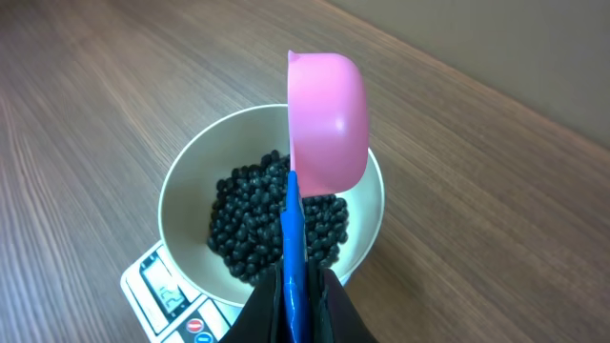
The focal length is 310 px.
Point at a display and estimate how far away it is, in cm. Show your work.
Pixel: (166, 291)
Edge pixels: (154, 292), (173, 279)
Apparent span = √((173 - 154)² + (292 - 279)²) = 23 px
Physical span ≈ 2.1 cm
Distance from the camera = focal length × physical span / apparent span = 310 × 2.1 / 23 = 28.3 cm
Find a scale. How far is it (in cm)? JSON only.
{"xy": [181, 315], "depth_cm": 26.7}
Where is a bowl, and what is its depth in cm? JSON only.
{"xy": [232, 144], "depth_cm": 28.6}
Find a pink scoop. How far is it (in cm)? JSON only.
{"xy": [327, 96], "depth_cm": 12.7}
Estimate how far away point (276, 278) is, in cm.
8.3
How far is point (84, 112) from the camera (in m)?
0.438
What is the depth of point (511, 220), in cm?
30.3
